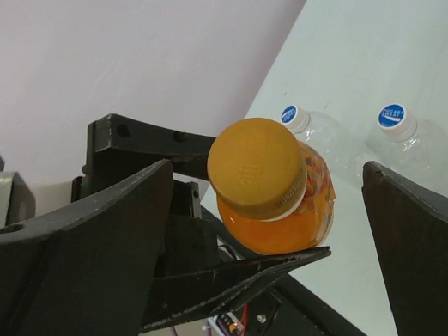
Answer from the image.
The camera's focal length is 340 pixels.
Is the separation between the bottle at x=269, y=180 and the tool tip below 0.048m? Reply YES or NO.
YES.
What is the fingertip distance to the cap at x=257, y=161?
Approx. 19mm.
